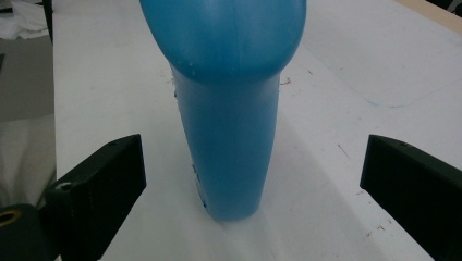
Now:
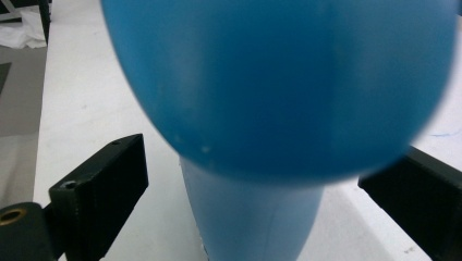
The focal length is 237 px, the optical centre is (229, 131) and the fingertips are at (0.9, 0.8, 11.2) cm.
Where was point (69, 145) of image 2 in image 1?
[82, 119]
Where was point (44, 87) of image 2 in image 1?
[53, 73]
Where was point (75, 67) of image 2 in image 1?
[81, 54]
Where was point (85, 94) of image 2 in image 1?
[91, 77]
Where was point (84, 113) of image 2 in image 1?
[92, 93]
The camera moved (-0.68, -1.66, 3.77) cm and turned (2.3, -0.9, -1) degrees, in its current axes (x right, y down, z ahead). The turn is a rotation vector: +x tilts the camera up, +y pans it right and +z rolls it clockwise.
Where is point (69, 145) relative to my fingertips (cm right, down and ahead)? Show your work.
In image 1: (82, 119)
Lens distortion: small
With the camera's turn undone = (82, 119) rotated by (-2.3, 0.9, 1) degrees = (87, 126)
Disparity in y = 126 − 145 = -19 px
Pixels from centre = 126 − 131 = -5 px
Depth = (focal length × move down − pixels from centre × move ahead) ÷ disparity = (237 × (-1.66) − (-5) × 3.77) ÷ (-19) = (-393.42 − (-18.85)) ÷ (-19) = -374.57 ÷ (-19) = 19.7 cm
Right of the camera ≈ -13.5 cm
Down from the camera ≈ 1.2 cm
Offset = (right, down, depth) − fingertips = (-13.5, 1.2, 19.7) − (0.9, 0.8, 11.2) = (-14.4, 0.4, 8.5) cm
Between the fingers? no
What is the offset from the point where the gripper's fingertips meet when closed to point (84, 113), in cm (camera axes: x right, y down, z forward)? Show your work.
In image 1: (92, 93)
Lens distortion: small
With the camera's turn undone = (92, 93) rotated by (-2.3, 0.9, 1) degrees = (98, 101)
Disparity in x = 98 − 84 = 14 px
Pixels from centre = 98 − 229 = -131 px
Depth = (focal length × move right − pixels from centre × move ahead) ÷ disparity = (237 × (-0.68) − (-131) × 3.77) ÷ 14 = (-161.16 − (-493.87)) ÷ 14 = 332.71 ÷ 14 = 23.8 cm
Right of the camera = (x − centre x) × depth ÷ focal length = (84 − 229) × 23.8 ÷ 237 = -14.6 cm
Down from the camera = (y − centre y) × depth ÷ focal length = (113 − 131) × 23.8 ÷ 237 = -1.8 cm
Offset = (right, down, depth) − fingertips = (-14.6, -1.8, 23.8) − (0.9, 0.8, 11.2) = (-15.5, -2.6, 12.6) cm
Between the fingers? no
